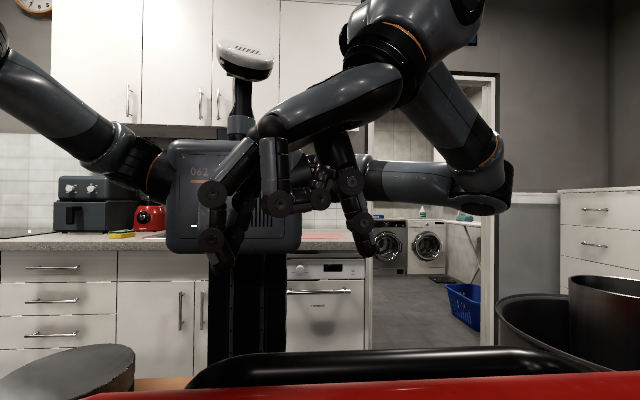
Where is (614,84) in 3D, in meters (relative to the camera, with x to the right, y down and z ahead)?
(2.184, -0.856, 2.082)

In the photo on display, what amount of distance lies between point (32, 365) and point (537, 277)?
2630 millimetres

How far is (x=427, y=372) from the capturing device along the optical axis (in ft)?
0.55

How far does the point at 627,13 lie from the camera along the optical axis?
6.578 feet

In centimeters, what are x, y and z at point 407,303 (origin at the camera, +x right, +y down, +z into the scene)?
(95.5, 112.9, 306.4)

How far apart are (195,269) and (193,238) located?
2.656ft

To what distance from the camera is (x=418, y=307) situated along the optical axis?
2.95 metres

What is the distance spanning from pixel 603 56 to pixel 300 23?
231.5 centimetres

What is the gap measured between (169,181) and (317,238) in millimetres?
902

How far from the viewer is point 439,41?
205 mm

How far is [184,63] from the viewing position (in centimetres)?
153.0

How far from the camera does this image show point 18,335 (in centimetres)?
122.1

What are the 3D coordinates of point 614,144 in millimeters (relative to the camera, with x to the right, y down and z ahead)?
(2179, -411, 2077)

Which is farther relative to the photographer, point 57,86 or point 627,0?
point 627,0

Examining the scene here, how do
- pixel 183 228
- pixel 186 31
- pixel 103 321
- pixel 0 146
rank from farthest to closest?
pixel 0 146, pixel 186 31, pixel 103 321, pixel 183 228

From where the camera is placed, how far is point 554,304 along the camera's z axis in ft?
1.17

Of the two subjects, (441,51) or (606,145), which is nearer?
(441,51)

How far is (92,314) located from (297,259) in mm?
940

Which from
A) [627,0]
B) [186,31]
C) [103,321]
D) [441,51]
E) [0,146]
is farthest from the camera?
[627,0]

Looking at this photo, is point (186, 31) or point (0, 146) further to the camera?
point (0, 146)

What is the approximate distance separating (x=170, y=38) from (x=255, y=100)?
0.56 metres

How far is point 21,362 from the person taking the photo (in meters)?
1.22

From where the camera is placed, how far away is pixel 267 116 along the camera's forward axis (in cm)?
17.0
